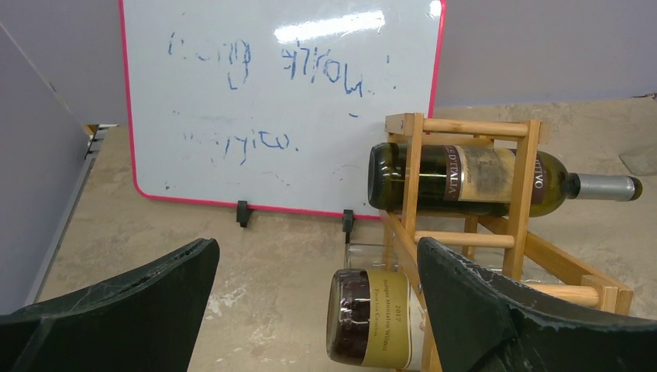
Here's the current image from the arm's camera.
### Suppose a toy car drives from the wine bottle located at (466, 172) straight to the photo's left side. Does it have to cross the middle of the photo?
yes

### Is it false that the wine bottle located at (466, 172) sits left of the photo's centre?
yes

